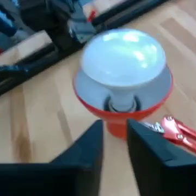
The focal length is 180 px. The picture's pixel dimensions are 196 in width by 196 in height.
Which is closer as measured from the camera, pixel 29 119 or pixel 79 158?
pixel 79 158

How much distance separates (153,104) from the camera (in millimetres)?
191

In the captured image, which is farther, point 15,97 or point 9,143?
point 15,97

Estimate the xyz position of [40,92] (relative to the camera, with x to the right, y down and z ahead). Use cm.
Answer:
(-14.3, -1.3, 45.3)

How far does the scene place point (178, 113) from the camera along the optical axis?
0.989 ft

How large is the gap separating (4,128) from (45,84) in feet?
0.470

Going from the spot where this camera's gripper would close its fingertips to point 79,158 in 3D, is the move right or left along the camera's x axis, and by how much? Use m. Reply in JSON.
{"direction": "left", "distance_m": 0.021}

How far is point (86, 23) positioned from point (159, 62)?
1.098 feet

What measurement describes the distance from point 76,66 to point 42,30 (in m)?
0.114

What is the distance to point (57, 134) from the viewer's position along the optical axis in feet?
1.216

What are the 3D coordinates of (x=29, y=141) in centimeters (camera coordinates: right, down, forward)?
(-14.6, 9.4, 38.7)

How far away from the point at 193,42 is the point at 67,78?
296 millimetres

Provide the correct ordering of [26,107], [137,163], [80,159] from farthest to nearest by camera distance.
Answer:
1. [26,107]
2. [137,163]
3. [80,159]

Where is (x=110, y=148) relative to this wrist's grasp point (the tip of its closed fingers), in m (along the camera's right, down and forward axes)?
(0.008, 0.071, 0.205)

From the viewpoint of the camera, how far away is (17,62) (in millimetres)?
510

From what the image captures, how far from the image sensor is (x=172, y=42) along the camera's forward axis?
0.385 meters

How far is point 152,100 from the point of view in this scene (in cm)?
19.2

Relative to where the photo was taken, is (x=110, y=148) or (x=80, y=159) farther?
(x=110, y=148)

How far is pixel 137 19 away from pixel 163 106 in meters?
0.265

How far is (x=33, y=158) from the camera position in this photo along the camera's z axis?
14.25 inches

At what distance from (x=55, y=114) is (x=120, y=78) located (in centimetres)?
26.0

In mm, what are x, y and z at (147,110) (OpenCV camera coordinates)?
(54, 13, 191)

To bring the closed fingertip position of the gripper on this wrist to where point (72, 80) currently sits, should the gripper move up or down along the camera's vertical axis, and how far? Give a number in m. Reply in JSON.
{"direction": "up", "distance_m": 0.060}

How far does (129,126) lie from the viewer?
0.317 feet

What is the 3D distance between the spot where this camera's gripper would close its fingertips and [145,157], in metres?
0.034

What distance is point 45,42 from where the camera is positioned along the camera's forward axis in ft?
1.850

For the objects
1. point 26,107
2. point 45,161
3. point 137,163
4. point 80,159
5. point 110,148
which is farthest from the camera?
point 26,107
